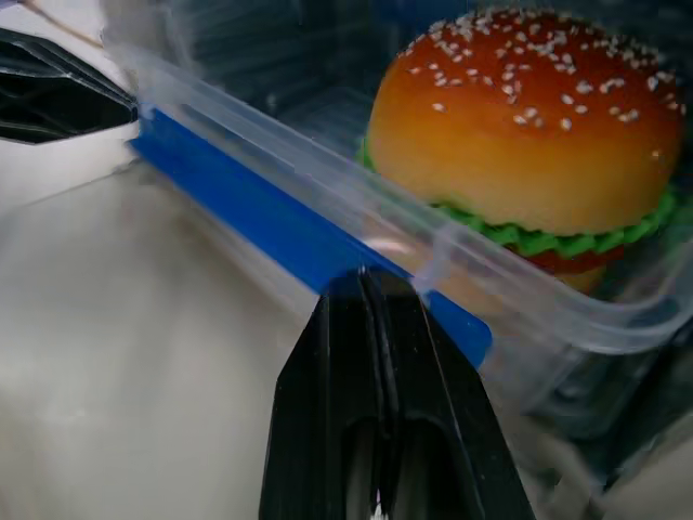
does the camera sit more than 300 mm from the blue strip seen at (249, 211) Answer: No
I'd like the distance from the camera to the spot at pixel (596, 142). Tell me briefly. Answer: The spot at pixel (596, 142) sits about 114 mm away.
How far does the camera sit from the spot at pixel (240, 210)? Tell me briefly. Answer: Maybe 153 mm.
